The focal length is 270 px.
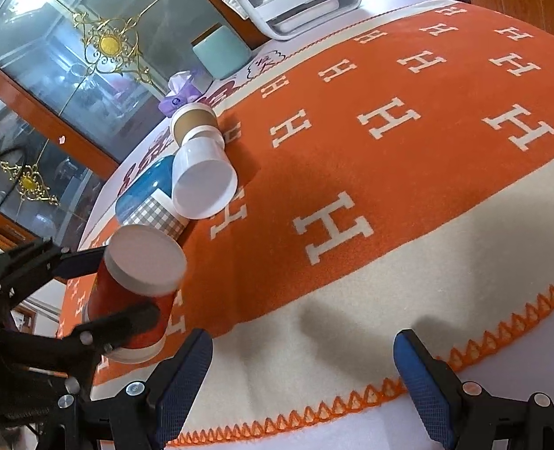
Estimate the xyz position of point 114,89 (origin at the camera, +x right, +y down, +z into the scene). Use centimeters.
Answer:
(-53.2, -46.0, 68.8)

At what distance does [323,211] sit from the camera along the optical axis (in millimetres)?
196

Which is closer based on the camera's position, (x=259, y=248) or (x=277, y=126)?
(x=259, y=248)

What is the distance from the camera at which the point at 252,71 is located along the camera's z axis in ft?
1.71

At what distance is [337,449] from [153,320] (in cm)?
12.7

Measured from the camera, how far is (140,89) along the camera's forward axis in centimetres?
73.0

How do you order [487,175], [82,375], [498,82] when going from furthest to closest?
[498,82] → [487,175] → [82,375]

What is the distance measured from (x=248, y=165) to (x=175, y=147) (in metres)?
0.28

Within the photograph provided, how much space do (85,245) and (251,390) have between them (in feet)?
2.31

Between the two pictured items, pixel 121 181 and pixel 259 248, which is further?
pixel 121 181

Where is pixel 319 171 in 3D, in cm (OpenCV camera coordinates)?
(3.4, -4.5, 22.2)

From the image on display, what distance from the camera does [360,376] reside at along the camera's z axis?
0.12m

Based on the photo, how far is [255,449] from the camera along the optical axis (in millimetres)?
127

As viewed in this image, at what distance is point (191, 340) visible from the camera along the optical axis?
0.10 meters

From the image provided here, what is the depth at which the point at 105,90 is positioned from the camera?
2.228 ft

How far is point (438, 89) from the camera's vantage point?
20.0 centimetres

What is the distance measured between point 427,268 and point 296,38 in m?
0.61

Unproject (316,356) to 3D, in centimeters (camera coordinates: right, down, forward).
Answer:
(2.2, 7.5, 14.2)

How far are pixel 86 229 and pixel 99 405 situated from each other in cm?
86.0

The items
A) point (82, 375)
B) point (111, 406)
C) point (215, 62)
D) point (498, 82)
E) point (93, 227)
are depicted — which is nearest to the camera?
point (111, 406)

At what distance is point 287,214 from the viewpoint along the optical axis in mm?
215
